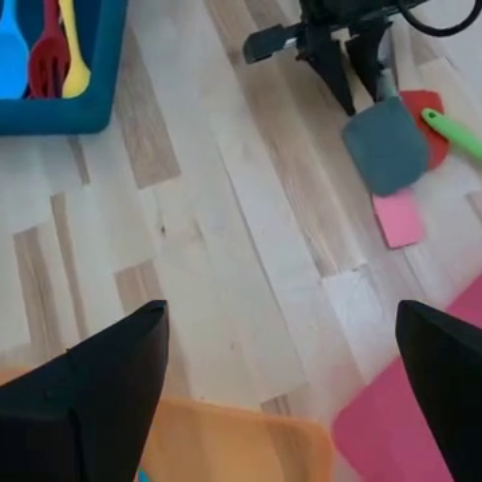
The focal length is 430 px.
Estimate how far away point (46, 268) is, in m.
0.408
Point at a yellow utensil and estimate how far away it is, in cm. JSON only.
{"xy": [76, 72], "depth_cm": 44.6}
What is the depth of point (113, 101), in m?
0.464
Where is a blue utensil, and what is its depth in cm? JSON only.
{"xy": [2, 68], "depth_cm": 44.9}
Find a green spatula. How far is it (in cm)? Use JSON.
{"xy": [449, 127], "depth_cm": 40.8}
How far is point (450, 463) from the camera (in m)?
0.085
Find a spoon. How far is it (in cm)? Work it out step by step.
Location: (50, 52)
Endpoints: (32, 48), (68, 48)
Size in the image = 68 − 32 = 36 px
Physical size ≈ 3.6 cm
Depth = focal length × physical size / size in the image = 430 × 3.6 / 36 = 43.0 cm
